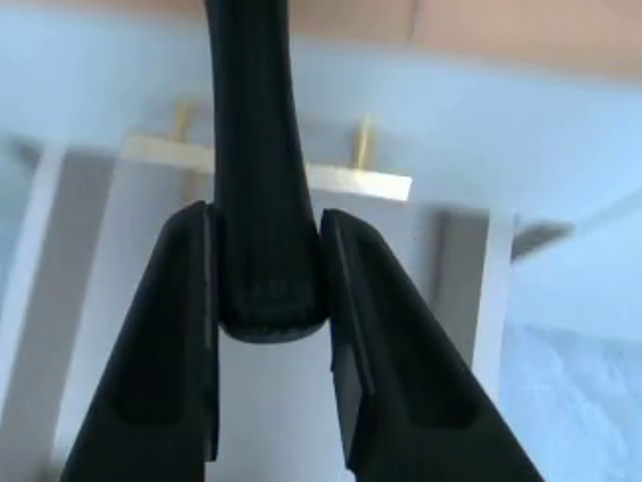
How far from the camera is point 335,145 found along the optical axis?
0.320 meters

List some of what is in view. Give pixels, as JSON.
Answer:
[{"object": "utensil", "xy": [244, 70]}]

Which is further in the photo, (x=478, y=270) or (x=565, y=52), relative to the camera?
(x=478, y=270)

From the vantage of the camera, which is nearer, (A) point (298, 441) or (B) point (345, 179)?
(B) point (345, 179)

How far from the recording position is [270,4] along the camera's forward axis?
181mm

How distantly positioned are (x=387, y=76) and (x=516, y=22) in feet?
0.148

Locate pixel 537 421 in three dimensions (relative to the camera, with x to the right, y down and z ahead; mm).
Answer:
(295, 250, 950)

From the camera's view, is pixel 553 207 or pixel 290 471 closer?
pixel 553 207

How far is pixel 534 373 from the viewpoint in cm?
94.9

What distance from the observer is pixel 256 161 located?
0.159 meters

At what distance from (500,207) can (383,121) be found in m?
0.137

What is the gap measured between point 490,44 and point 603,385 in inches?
33.08

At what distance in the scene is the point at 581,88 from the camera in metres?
0.237

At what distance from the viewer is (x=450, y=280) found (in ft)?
1.743

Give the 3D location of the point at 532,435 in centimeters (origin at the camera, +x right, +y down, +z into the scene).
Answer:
(28.7, 26.9, 94.6)

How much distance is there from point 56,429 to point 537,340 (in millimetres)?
667

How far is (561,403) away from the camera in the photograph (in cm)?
95.2

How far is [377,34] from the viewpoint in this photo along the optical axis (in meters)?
0.224
